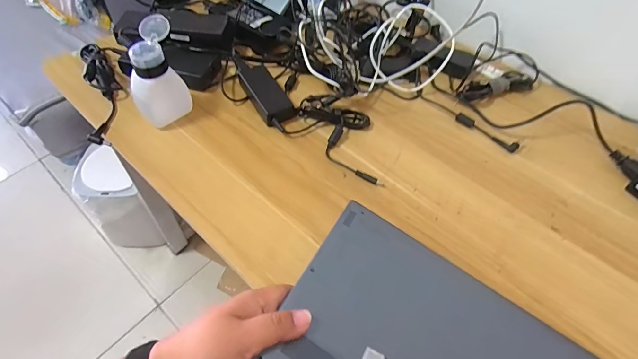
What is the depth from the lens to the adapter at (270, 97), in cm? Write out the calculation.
Opposite edges: (239, 59), (281, 124)
Actual size across the view ≈ 12.1 cm
Size in the image = √((281 − 239)² + (124 − 59)²) = 77 px
Focal length ≈ 370 px
Distance from the camera = focal length × actual size / size in the image = 370 × 12.1 / 77 = 58.1 cm
